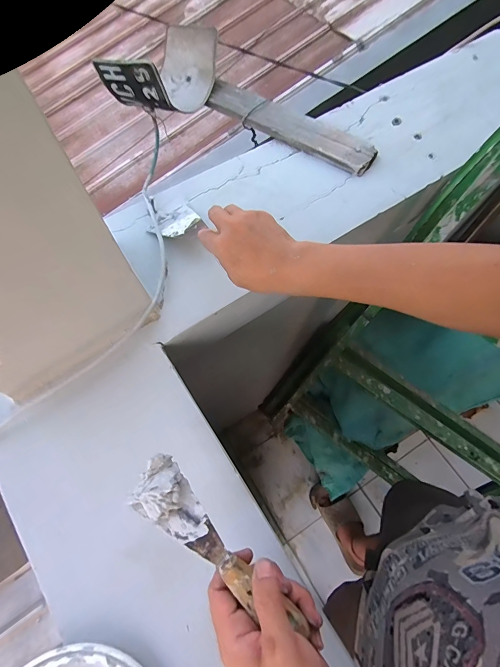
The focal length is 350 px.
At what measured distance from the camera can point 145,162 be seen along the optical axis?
80.86 inches

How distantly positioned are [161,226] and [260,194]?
0.156 metres

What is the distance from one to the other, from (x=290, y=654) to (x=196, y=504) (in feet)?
0.392

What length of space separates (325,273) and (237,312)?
0.161m

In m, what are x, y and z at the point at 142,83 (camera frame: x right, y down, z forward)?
(-0.159, -0.372, 0.522)

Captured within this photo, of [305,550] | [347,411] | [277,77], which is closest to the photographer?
[347,411]

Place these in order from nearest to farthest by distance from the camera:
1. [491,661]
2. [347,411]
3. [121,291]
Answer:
1. [491,661]
2. [121,291]
3. [347,411]

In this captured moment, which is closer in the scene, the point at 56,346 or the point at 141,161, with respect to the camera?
the point at 56,346

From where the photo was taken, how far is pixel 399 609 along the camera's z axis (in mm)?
310

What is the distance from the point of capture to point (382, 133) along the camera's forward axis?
578 millimetres

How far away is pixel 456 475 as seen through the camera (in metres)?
1.184

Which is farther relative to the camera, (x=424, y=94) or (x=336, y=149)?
(x=424, y=94)

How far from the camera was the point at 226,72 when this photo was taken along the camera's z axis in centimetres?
237.5

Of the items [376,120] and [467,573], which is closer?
[467,573]

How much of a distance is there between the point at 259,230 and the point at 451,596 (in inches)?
13.66

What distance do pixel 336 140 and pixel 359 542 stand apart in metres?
1.087

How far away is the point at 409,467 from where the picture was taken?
1.241 meters

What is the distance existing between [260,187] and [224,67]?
243.1 centimetres

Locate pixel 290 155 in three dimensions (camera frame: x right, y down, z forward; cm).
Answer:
(6.5, -28.4, 56.0)

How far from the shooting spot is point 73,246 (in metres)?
0.315

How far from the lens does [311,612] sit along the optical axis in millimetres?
283

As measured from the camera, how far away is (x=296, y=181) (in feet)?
1.758

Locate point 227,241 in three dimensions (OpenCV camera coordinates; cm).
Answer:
(-2.2, -9.0, 34.4)
